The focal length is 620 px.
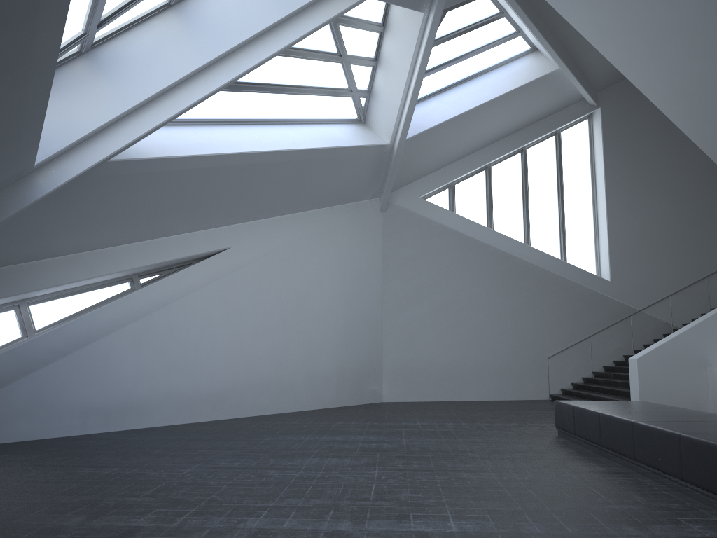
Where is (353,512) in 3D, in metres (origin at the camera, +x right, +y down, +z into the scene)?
(-0.04, 2.04, 5.19)

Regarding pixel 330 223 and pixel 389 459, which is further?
pixel 330 223

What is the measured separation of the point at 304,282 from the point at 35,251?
6538 millimetres

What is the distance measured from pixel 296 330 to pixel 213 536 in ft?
34.4

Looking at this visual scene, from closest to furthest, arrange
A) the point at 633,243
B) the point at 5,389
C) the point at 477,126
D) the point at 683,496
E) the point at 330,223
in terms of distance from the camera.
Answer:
1. the point at 683,496
2. the point at 5,389
3. the point at 330,223
4. the point at 477,126
5. the point at 633,243

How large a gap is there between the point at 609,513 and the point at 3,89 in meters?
6.35

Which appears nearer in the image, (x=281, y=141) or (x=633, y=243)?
(x=281, y=141)

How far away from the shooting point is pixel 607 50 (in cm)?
1298

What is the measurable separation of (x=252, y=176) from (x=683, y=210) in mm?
15333

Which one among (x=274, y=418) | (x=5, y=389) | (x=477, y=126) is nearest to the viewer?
(x=5, y=389)

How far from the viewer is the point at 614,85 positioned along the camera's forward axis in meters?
21.0

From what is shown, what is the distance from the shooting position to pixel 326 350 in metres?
15.8

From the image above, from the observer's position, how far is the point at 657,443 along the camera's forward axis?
252 inches

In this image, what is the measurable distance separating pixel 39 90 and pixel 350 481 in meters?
5.01

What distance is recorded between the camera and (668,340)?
41.5 feet

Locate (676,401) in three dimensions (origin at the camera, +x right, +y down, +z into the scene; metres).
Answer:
(6.39, 2.67, 12.50)

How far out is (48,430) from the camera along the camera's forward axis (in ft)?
32.3

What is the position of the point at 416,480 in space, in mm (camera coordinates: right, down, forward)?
(617, 2229, 6557)

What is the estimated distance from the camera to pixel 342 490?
607cm

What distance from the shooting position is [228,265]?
13359 mm

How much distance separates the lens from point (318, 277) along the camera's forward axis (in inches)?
622

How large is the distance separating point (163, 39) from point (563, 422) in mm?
8715

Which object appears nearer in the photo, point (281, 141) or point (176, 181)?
point (176, 181)
